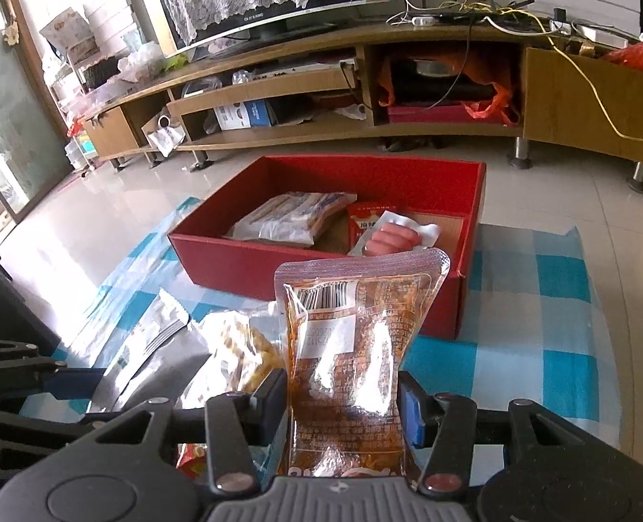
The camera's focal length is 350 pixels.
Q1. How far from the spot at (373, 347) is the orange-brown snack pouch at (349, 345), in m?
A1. Best guess: 0.011 meters.

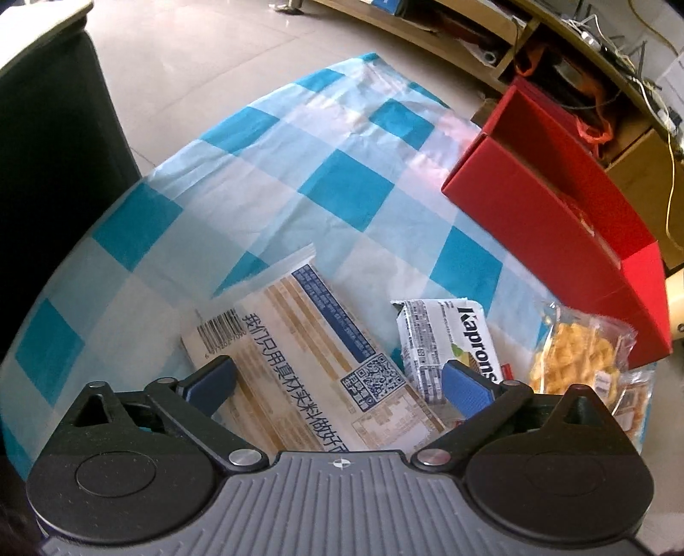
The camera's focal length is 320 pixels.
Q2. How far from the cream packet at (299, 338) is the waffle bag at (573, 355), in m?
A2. Best guess: 0.169 meters.

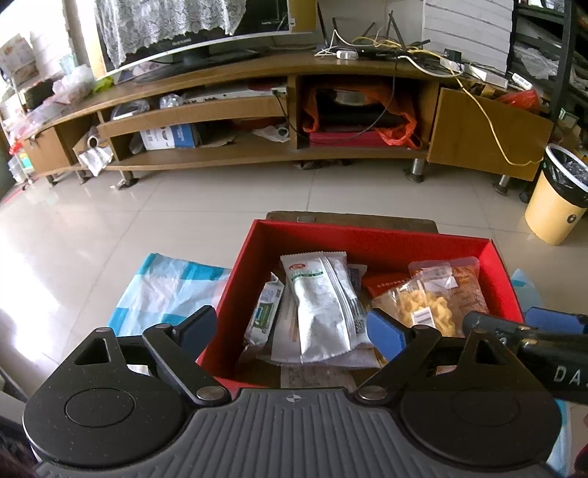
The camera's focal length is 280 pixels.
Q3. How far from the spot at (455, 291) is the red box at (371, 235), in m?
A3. Best guess: 0.109 meters.

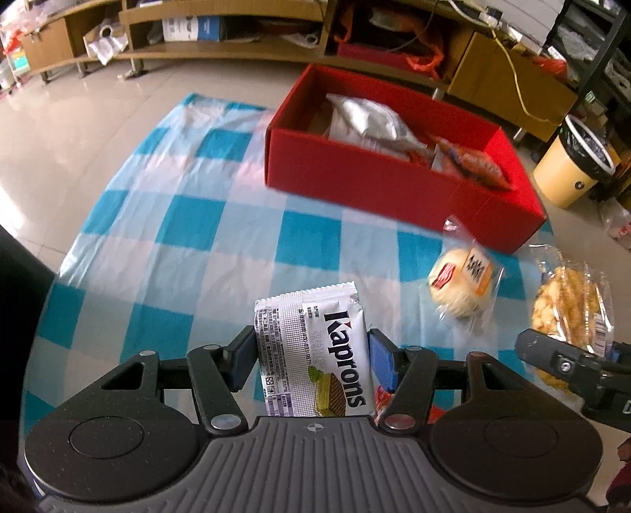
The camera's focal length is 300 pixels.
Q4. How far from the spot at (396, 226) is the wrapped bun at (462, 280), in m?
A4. Best guess: 0.091 meters.

